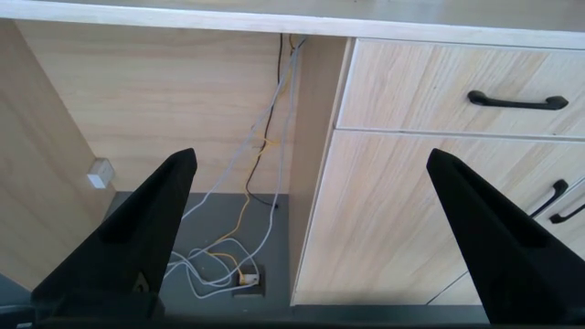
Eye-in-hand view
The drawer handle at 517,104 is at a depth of 35.0 cm.
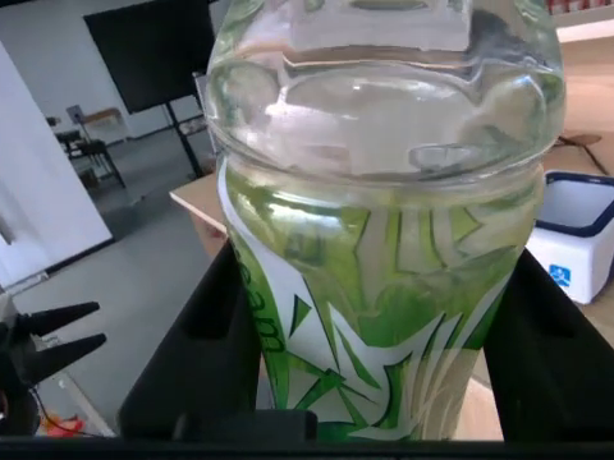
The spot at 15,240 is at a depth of 301.4 cm.
